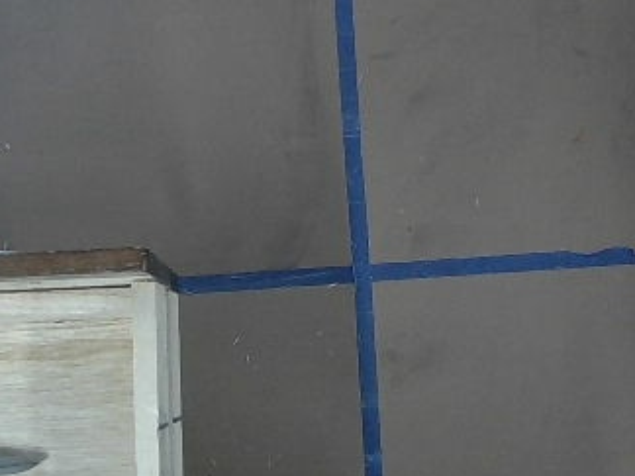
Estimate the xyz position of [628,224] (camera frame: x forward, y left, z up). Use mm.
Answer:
(512, -172, 7)

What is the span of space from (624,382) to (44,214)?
13.25 inches

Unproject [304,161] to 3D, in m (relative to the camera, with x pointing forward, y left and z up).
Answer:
(0.511, 0.007, 0.042)

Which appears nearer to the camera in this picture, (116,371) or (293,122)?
(116,371)

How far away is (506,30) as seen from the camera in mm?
517

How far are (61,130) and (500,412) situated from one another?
0.954 feet

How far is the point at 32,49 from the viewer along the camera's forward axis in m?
0.513

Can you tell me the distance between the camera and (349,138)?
512 mm

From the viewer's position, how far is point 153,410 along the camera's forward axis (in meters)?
0.336

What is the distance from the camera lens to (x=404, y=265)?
508 mm

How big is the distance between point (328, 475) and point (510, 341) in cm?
12.6

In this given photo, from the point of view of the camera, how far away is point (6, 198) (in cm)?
50.7

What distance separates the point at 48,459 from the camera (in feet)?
1.246

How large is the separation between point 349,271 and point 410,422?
0.091m

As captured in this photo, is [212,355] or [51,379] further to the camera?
[212,355]

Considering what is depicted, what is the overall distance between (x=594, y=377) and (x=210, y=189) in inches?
9.37

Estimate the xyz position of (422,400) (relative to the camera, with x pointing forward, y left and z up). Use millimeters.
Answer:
(503, -58, -91)

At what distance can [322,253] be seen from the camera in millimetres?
508

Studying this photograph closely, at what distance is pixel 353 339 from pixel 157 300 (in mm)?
179

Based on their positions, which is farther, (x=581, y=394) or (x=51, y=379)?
(x=581, y=394)

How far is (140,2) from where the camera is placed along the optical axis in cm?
51.5
